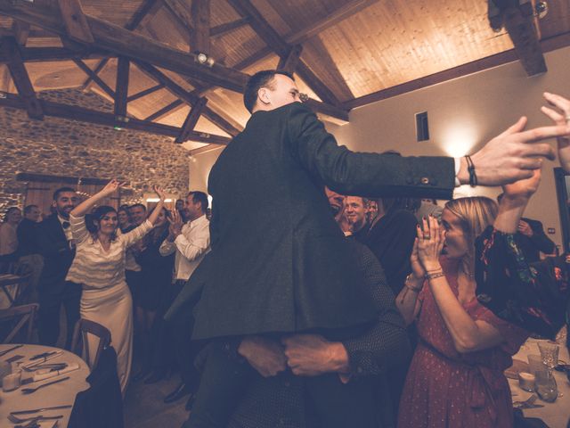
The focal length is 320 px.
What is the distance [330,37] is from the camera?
5.95 metres

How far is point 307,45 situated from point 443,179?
21.4 feet

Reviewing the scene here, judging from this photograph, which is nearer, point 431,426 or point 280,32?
point 431,426

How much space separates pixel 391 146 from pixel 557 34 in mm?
2881

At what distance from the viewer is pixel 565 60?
4617 mm

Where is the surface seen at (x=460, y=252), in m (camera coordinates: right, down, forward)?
(0.72, 0.16, 1.34)

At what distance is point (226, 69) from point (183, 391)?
461 cm

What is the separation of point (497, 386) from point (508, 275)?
0.51 m

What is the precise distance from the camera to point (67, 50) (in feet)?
20.2

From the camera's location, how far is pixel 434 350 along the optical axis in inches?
51.1

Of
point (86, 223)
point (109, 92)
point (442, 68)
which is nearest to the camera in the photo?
point (86, 223)

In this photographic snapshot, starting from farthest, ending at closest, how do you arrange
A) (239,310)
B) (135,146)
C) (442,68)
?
1. (135,146)
2. (442,68)
3. (239,310)

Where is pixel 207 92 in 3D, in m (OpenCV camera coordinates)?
(-1.92, -3.03, 8.07)

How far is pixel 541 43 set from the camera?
482 cm

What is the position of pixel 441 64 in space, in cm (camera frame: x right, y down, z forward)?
(275, -262, 568)

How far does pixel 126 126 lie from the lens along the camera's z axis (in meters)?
7.27

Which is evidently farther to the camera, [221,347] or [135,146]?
[135,146]

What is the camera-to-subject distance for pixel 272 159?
0.80 meters

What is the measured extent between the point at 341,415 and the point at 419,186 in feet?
1.86

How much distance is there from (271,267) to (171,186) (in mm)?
10947

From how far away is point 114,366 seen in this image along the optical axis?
1.48 m

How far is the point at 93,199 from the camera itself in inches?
95.2

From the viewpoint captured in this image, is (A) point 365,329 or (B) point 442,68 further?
(B) point 442,68
